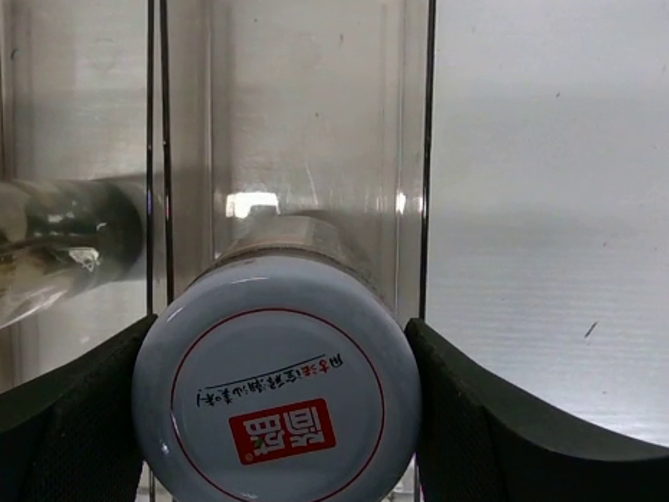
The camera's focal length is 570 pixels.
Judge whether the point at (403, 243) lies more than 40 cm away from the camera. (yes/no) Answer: no
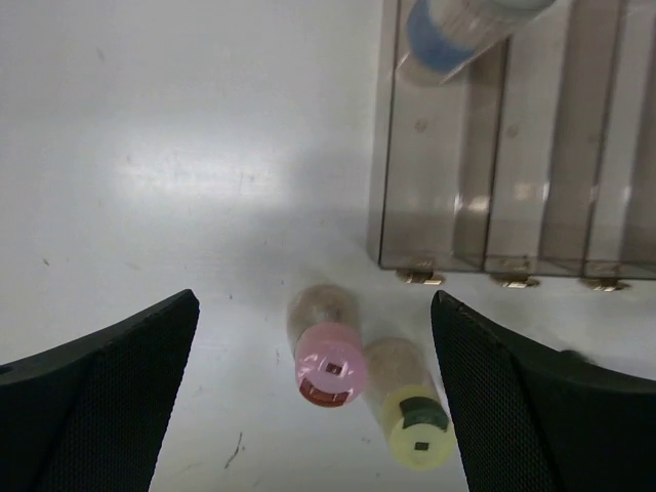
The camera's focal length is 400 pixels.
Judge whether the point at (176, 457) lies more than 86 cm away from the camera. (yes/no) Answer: no
